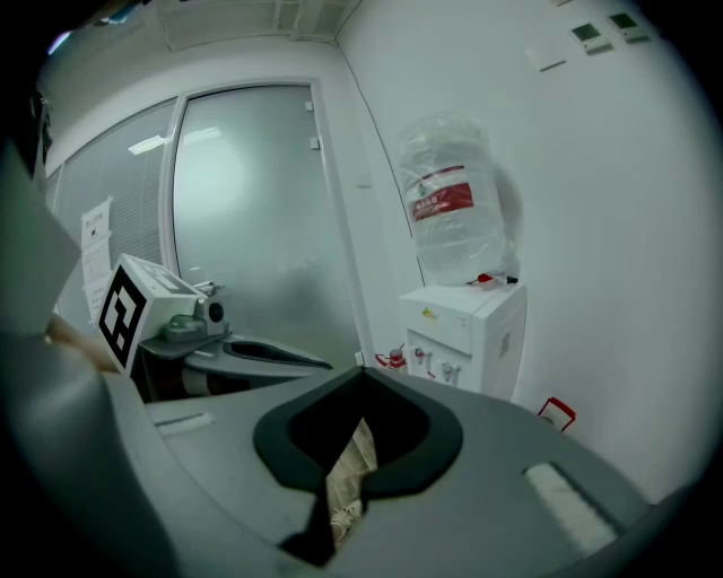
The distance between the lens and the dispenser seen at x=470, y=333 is 313 mm.
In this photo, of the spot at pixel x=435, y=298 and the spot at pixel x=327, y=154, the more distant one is the spot at pixel x=327, y=154.
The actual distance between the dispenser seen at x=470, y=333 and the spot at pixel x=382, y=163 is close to 900 mm.
